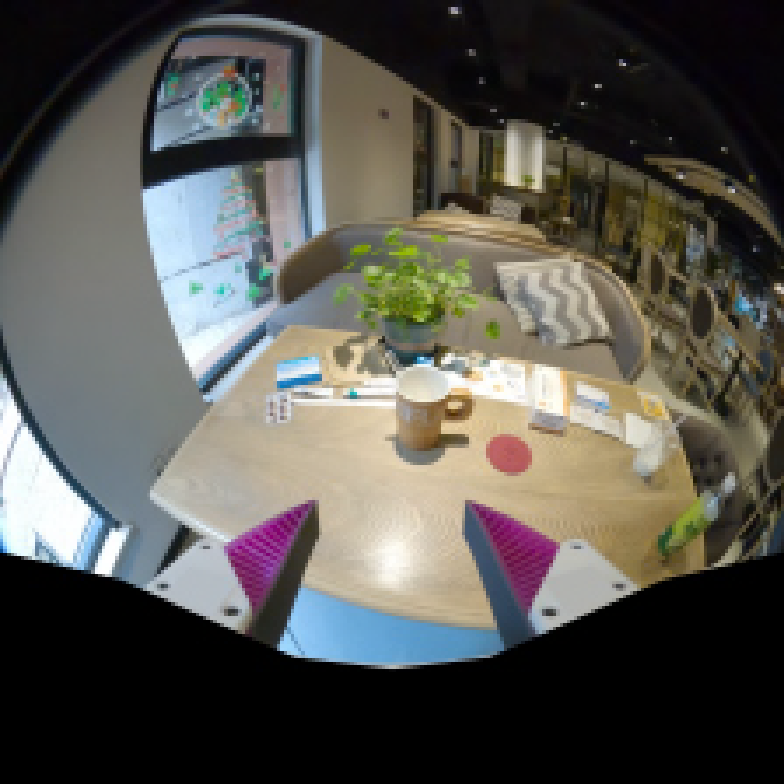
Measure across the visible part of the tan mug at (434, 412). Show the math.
Actual size: about 13.4 cm
Opposite edges: (434, 369), (434, 446)
Size in pixels = 446 - 369 = 77 px
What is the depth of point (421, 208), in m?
3.906
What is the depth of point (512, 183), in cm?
385.8
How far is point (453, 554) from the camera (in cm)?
39.3
